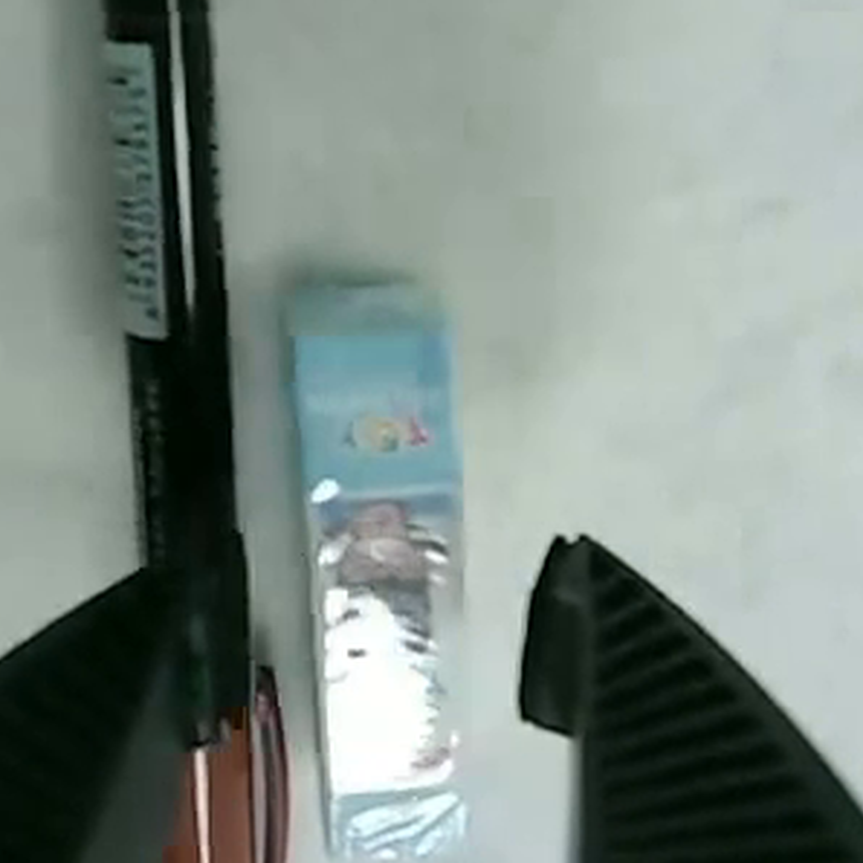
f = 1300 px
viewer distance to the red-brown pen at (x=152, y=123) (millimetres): 131
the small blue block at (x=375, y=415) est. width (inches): 0.7
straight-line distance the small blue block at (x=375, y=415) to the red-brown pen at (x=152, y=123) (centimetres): 3.9
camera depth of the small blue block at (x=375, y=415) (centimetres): 14.1
